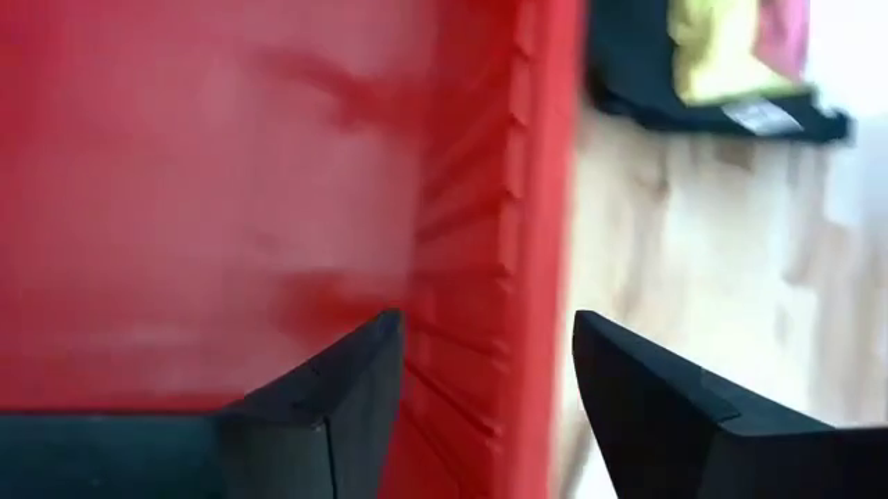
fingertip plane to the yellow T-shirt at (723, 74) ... 23 centimeters.
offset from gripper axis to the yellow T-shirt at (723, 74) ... 18 centimeters to the right, then 7 centimeters up.
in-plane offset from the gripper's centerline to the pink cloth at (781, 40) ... 20 centimeters to the right, then 9 centimeters up.
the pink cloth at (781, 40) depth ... 28 centimeters.
